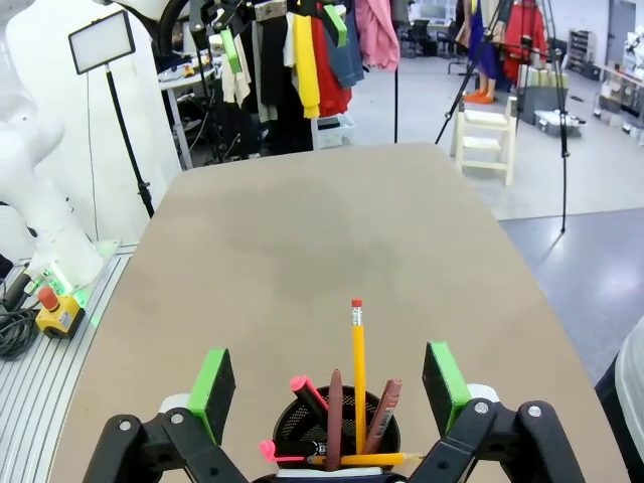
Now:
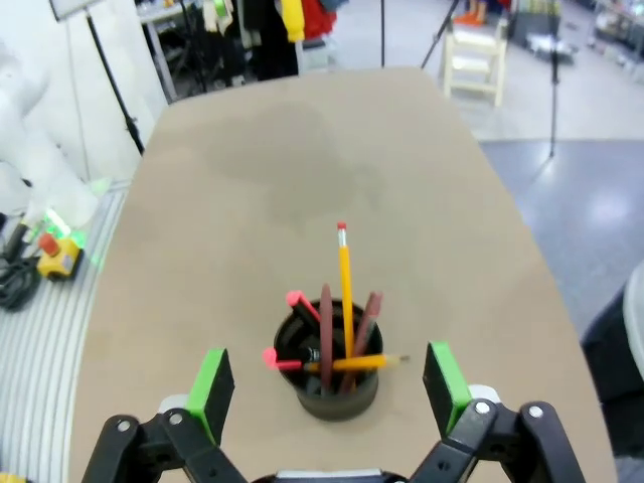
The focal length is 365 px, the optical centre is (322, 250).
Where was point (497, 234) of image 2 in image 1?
[519, 313]
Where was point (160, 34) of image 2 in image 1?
[179, 103]
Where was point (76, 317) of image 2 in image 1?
[70, 377]
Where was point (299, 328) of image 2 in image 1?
[303, 418]
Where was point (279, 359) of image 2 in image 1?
[278, 453]
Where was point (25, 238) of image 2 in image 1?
[26, 289]
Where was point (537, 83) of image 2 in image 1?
[547, 157]
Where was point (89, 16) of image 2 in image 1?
[109, 72]
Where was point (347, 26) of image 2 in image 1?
[362, 105]
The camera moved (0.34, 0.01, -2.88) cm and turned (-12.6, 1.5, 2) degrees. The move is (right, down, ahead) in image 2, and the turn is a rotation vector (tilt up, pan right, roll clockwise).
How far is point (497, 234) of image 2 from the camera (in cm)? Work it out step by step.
Match in image 1: (519, 313)
Lens distortion: too large to triangulate
Depth ≈ 43.7 cm
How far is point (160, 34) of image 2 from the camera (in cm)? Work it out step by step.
Match in image 1: (179, 103)
Lens distortion: too large to triangulate
Depth ≈ 267.8 cm
